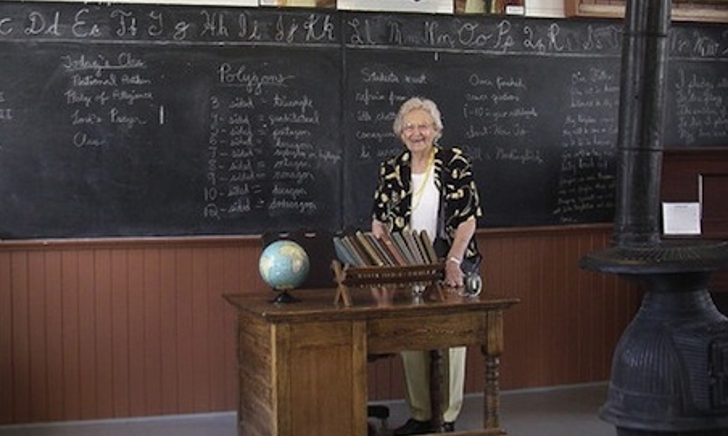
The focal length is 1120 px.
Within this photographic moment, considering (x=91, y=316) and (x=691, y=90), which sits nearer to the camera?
(x=91, y=316)

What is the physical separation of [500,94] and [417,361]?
6.98ft

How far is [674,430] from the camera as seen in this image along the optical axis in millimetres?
4774

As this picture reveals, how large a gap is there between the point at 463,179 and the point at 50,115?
236 cm

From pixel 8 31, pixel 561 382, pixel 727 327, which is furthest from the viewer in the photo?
pixel 561 382

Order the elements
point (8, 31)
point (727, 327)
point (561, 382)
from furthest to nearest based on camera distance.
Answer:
point (561, 382) → point (8, 31) → point (727, 327)

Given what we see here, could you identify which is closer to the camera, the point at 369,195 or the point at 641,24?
the point at 641,24

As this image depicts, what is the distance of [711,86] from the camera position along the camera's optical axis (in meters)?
7.50

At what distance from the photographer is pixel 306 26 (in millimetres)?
6575

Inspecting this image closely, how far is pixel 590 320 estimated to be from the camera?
286 inches

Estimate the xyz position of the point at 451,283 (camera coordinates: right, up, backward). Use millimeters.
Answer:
(412, -310, -5242)

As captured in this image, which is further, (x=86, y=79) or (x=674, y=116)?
(x=674, y=116)

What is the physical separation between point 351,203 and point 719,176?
2.24 meters

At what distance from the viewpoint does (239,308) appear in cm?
507

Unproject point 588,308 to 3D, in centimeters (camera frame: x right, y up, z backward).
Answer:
(146, -59, -726)

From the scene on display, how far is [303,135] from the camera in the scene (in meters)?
6.60

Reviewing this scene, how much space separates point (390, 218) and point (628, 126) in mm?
1260

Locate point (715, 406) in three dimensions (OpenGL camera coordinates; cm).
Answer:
(151, -81, -480)

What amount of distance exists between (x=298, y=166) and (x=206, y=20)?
100 cm

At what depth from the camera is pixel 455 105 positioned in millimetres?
6920

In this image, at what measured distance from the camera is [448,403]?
18.5ft

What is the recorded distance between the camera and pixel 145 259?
6.37 meters

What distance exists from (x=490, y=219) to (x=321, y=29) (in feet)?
5.20
